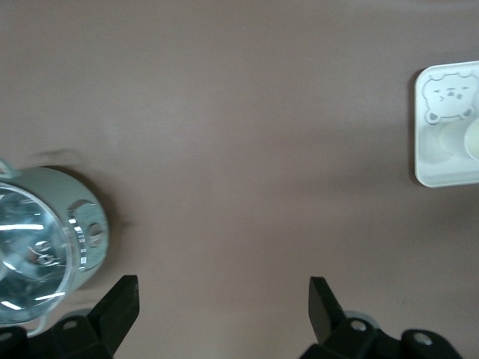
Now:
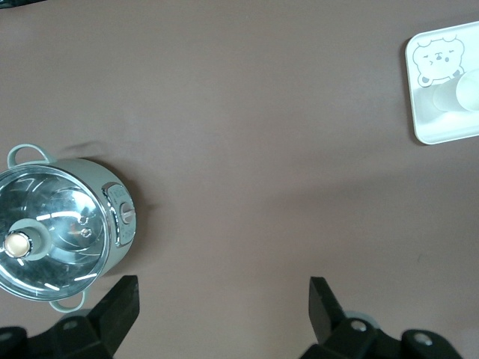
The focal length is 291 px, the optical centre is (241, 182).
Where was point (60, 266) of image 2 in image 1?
[23, 281]
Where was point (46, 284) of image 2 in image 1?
[4, 303]
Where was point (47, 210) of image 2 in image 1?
[10, 221]
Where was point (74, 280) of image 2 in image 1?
[36, 299]
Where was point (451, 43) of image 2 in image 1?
[466, 79]
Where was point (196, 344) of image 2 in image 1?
out of view
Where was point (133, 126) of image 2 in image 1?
[112, 137]
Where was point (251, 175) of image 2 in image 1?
[235, 200]
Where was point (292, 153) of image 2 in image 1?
[281, 182]
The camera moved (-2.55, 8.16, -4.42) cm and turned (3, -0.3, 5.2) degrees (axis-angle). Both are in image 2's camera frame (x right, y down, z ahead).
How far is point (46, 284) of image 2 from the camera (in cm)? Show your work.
Same point in image 1: (4, 303)
Lens distortion: small
With the camera's turn undone = (4, 303) rotated by (-3, 0.3, -5.2) degrees = (13, 342)
Disparity in y = 342 − 284 = 58 px
Pixels from centre = 342 − 182 = 160 px
Depth = (focal length × move down − pixels from centre × move ahead) ÷ disparity = (291 × 8.16 − 160 × (-4.42)) ÷ 58 = (2374.56 − (-707.2)) ÷ 58 = 3081.76 ÷ 58 = 53.1 cm
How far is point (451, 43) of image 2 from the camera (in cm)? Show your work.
Same point in image 1: (466, 79)
Lens distortion: small
With the camera's turn undone = (466, 79) rotated by (-3, 0.3, -5.2) degrees = (455, 76)
Disparity in y = 76 − 43 = 33 px
Pixels from centre = 76 − 182 = -106 px
Depth = (focal length × move down − pixels from centre × move ahead) ÷ disparity = (291 × 8.16 − (-106) × (-4.42)) ÷ 33 = (2374.56 − 468.52) ÷ 33 = 1906.04 ÷ 33 = 57.8 cm
